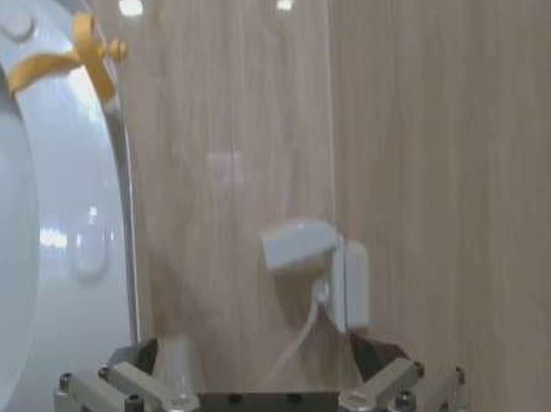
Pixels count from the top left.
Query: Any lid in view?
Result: yes
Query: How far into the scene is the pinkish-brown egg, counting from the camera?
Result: not in frame
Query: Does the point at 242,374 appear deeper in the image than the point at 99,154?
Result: yes
